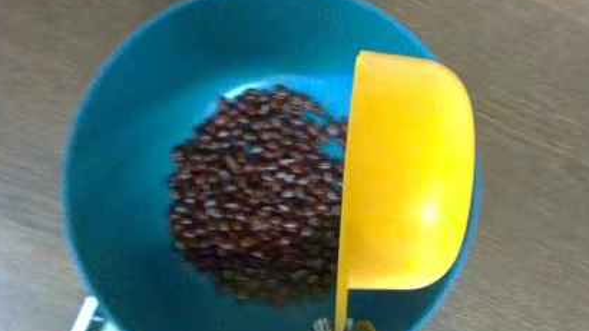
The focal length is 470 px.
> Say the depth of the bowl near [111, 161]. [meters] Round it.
The bowl near [111, 161] sits about 0.21 meters away.
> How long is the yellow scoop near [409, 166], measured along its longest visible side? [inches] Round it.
Looks like 2 inches.
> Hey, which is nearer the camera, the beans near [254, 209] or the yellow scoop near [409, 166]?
Should be the yellow scoop.
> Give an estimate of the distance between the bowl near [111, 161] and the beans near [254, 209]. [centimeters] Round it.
Around 7 centimeters.
